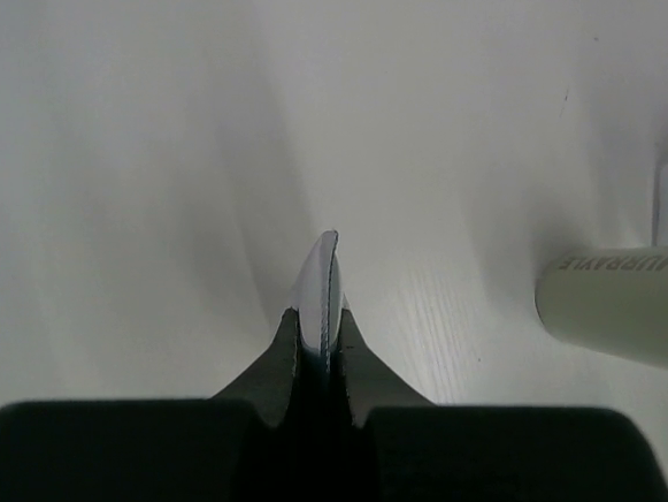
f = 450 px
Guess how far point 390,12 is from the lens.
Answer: 31.9 cm
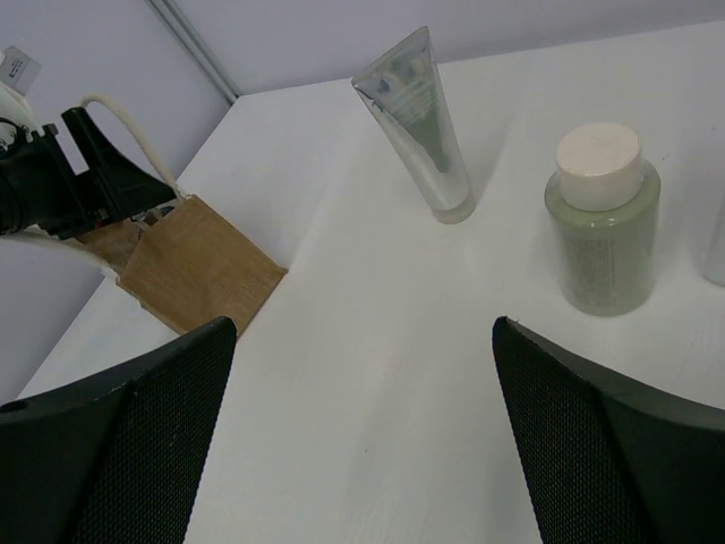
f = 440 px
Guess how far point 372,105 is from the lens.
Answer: 36.6 cm
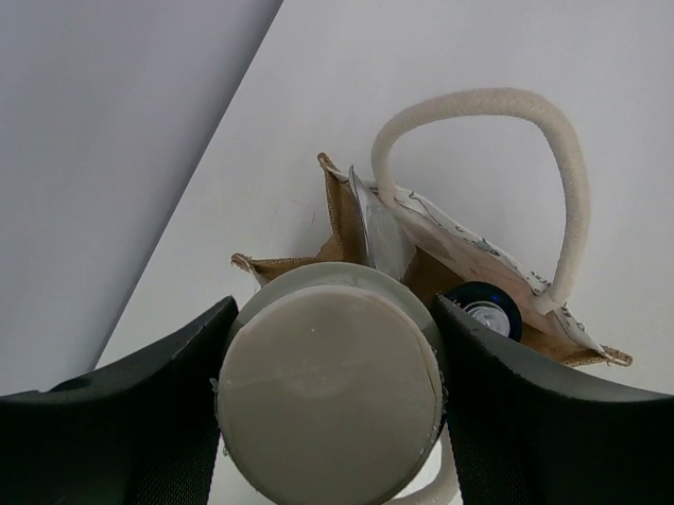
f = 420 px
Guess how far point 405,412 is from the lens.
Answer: 8.7 cm
